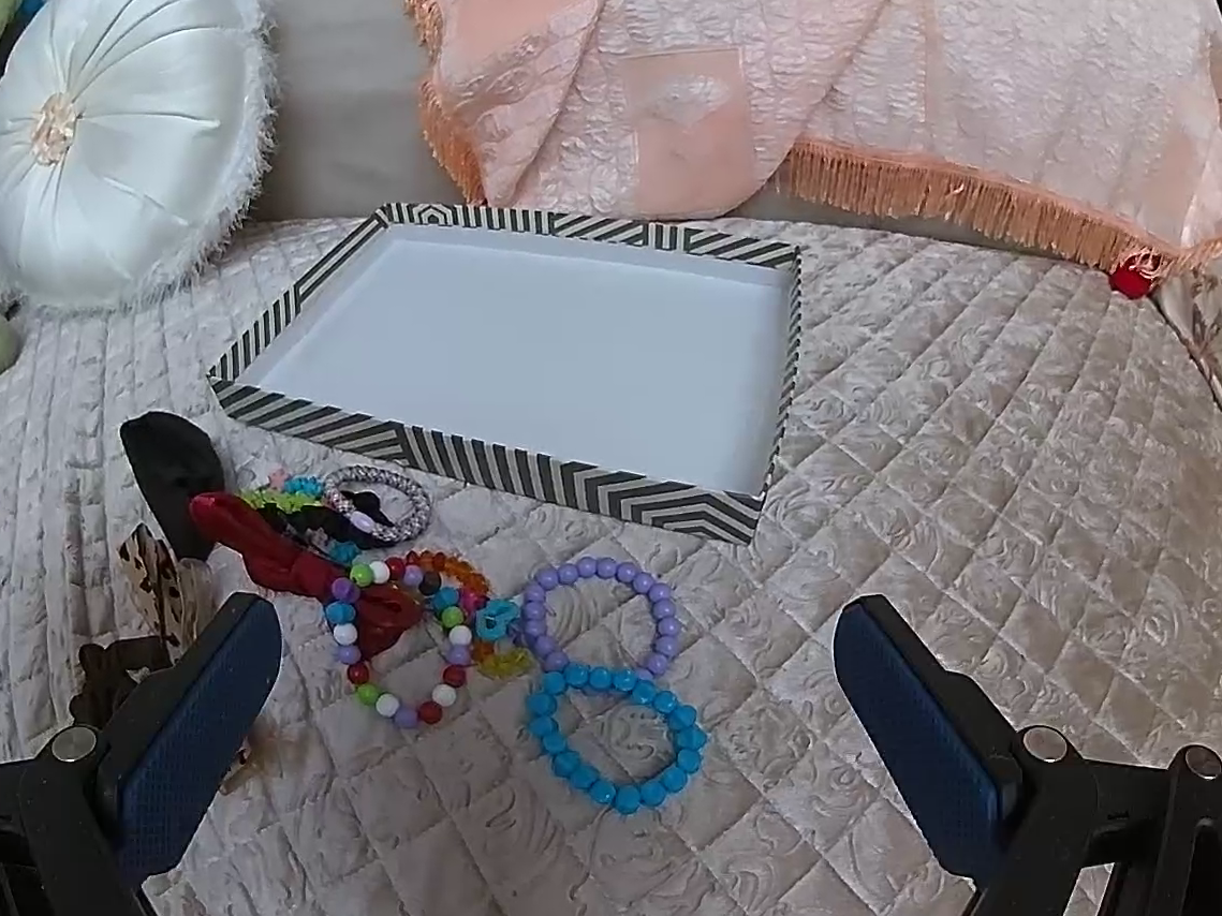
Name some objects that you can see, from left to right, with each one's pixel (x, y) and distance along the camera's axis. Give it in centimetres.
- black fabric hair accessory: [173, 461]; 32.3 cm
- red hair bow: [273, 561]; 25.7 cm
- black fabric hair accessory: [318, 528]; 28.8 cm
- multicolored beaded bracelet: [340, 614]; 23.9 cm
- multicolored beaded bracelet: [417, 520]; 32.1 cm
- multicolored beaded bracelet: [496, 652]; 26.3 cm
- purple beaded bracelet: [533, 625]; 26.9 cm
- blue beaded bracelet: [689, 739]; 22.3 cm

